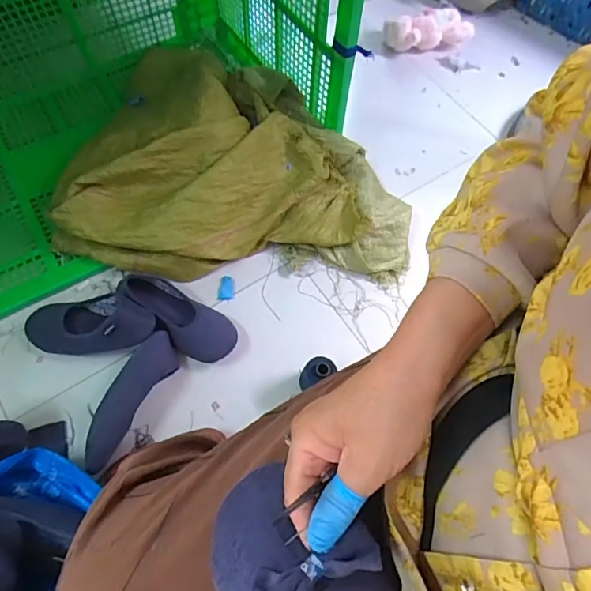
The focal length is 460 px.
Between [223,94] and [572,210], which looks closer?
[572,210]

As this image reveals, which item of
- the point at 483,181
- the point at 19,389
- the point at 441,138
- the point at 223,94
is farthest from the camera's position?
the point at 441,138

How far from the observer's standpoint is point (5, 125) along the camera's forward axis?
42.43 inches

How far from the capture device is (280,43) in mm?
1022

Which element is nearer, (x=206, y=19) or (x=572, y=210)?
(x=572, y=210)

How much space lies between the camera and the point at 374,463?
24.3 centimetres

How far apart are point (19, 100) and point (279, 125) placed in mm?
630

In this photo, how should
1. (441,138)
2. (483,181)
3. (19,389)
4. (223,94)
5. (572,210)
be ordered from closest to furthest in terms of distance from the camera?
(572,210), (483,181), (19,389), (223,94), (441,138)

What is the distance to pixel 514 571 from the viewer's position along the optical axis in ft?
0.79

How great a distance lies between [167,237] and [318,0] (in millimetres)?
512

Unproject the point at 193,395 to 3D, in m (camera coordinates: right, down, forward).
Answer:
(-0.185, 0.181, 0.830)

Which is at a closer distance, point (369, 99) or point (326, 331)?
point (326, 331)

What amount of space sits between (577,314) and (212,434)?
2.178 ft

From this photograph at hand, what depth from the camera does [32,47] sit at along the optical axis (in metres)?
1.03

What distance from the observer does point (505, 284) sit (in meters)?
0.29

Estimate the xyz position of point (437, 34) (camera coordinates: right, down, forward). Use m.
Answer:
(0.385, -0.709, 1.244)

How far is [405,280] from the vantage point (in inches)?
37.18

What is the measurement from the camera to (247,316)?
90.1 cm

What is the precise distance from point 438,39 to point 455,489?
1298 millimetres

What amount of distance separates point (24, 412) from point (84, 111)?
29.52 inches

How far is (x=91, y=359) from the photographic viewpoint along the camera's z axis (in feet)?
2.83

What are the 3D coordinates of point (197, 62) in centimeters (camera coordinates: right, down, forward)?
(-19.1, -45.2, 89.0)

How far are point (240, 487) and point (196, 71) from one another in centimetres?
82.6
